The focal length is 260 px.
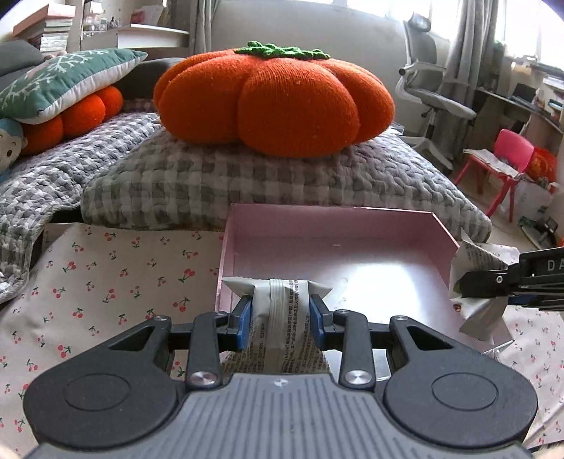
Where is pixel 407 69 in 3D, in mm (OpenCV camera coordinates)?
(809, -1081, 1255)

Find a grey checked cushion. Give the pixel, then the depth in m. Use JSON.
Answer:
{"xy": [247, 177], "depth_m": 0.304}

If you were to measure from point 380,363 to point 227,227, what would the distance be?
182 millimetres

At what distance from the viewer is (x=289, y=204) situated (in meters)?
0.31

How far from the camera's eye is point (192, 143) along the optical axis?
0.32m

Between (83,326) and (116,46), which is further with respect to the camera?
(116,46)

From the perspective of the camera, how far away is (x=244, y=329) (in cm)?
10.3

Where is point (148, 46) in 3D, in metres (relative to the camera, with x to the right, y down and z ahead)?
(-0.731, -1.080, 1.033)

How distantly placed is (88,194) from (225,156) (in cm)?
19.7

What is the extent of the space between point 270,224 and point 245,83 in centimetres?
16.3

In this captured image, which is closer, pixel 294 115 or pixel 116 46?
pixel 294 115

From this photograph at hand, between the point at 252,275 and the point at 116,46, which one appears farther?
the point at 116,46

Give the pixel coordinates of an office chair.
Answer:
[430, 88]

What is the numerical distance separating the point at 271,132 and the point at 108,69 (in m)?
0.47

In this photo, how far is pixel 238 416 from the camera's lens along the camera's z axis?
47mm

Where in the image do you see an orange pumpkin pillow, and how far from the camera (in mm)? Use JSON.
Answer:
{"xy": [275, 102], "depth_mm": 247}

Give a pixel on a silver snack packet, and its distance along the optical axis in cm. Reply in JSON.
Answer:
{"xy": [280, 313], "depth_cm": 12.8}

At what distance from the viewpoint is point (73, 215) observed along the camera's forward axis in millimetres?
292

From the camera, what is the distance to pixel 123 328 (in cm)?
19.7

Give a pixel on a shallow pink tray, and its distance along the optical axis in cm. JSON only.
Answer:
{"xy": [335, 221], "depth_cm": 29.7}

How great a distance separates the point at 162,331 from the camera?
0.267 ft

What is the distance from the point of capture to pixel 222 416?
4.6 cm
